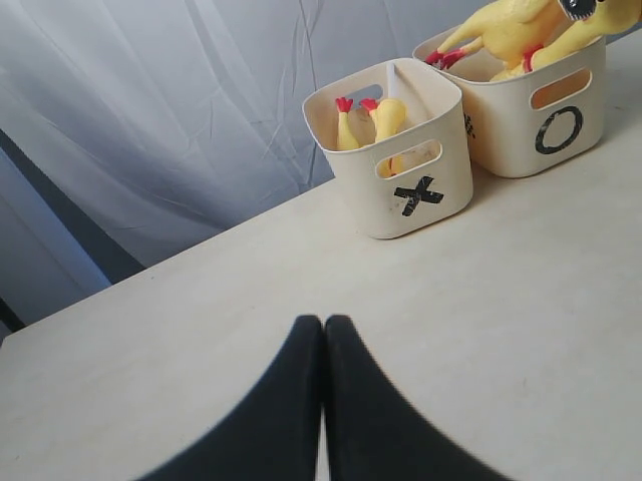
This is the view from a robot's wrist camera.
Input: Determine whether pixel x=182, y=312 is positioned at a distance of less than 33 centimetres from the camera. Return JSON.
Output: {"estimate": false}
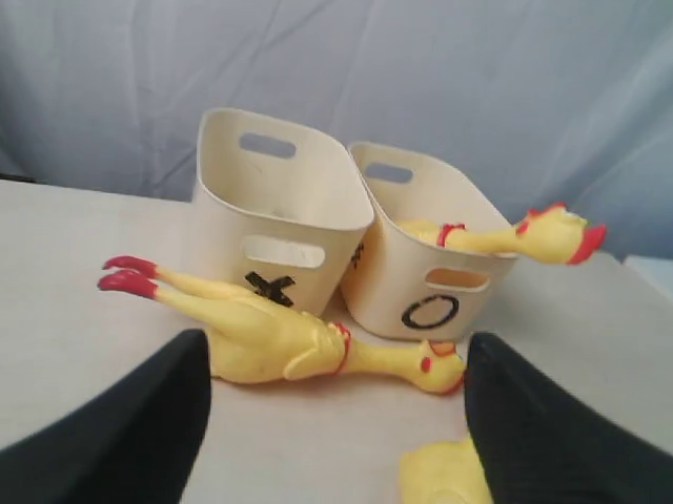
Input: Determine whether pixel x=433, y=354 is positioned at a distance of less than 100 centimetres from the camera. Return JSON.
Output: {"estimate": true}
